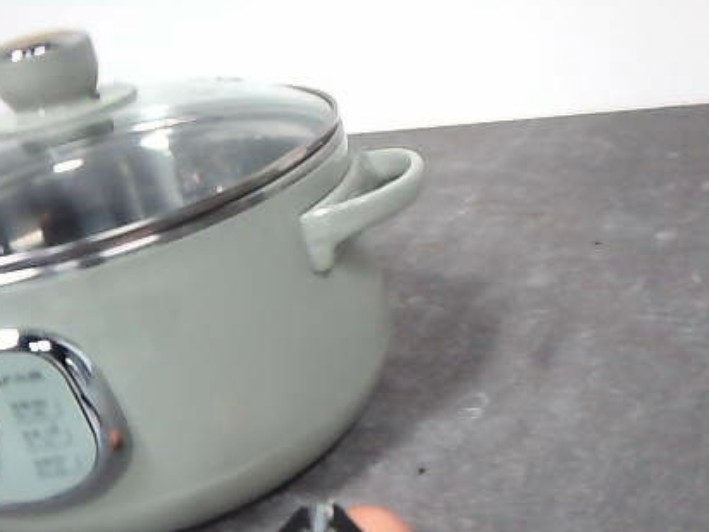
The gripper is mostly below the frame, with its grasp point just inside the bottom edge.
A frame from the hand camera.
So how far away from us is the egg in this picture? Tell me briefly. 26.7 cm.
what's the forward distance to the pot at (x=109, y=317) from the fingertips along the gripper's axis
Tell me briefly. The pot: 14.1 cm.
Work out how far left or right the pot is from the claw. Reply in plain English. 7.2 cm to the left to line up with the pot.
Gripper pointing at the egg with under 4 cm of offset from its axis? no
